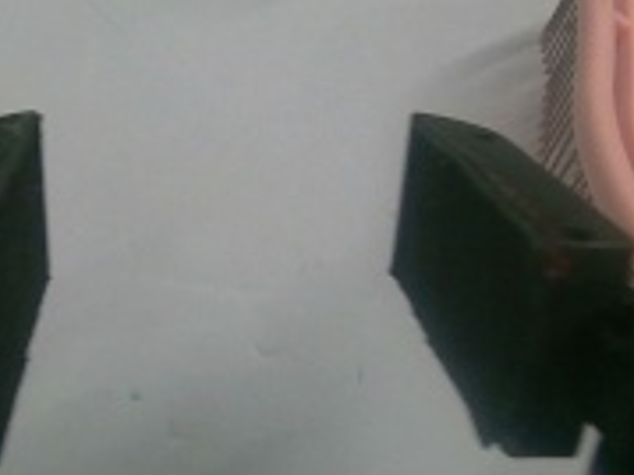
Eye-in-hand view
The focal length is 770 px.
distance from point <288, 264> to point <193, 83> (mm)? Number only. 64
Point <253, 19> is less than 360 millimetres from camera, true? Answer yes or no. yes
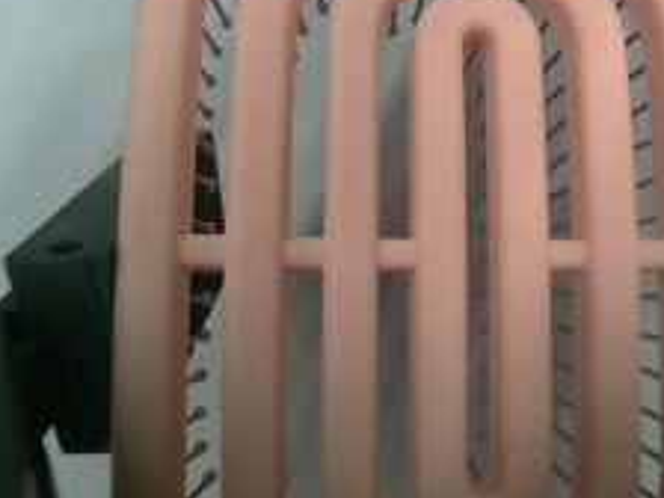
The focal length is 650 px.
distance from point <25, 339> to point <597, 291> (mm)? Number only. 63
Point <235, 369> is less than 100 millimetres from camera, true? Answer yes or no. yes
